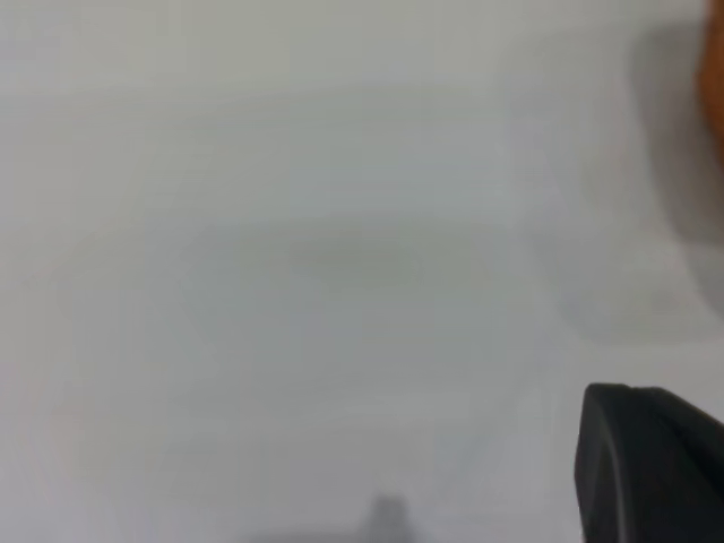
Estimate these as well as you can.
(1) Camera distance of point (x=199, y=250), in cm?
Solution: 37.9 cm.
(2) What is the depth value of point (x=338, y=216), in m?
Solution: 0.388 m.
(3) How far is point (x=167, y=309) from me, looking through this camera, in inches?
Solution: 14.5 in.
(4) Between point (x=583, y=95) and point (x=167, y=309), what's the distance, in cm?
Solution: 26.8 cm.
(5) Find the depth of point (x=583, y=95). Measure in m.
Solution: 0.412 m.
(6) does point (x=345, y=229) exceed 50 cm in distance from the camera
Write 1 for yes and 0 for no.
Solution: 0
